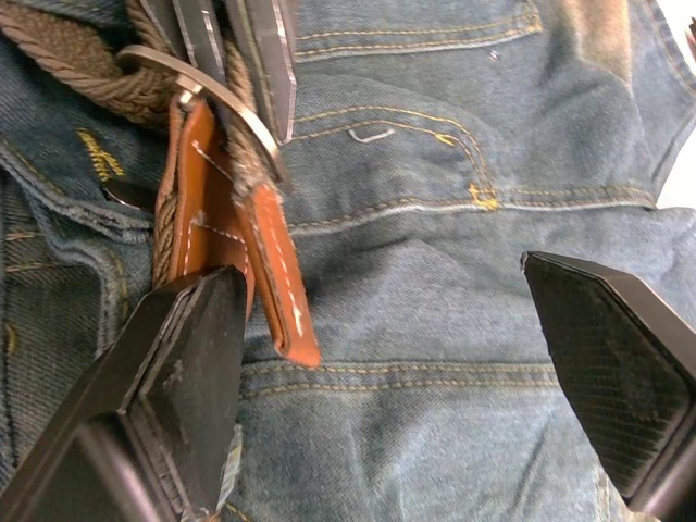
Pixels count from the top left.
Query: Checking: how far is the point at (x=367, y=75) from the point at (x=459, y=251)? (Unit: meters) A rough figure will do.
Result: about 0.07 meters
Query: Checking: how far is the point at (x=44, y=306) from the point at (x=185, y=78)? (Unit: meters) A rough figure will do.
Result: about 0.06 meters
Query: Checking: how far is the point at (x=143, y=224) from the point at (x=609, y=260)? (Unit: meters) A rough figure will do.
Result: about 0.18 meters
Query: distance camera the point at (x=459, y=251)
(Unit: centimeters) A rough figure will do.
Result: about 15 centimeters
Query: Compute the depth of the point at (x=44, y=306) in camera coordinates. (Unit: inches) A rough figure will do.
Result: about 4 inches
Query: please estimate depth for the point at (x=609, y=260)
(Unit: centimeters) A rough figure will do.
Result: about 18 centimeters
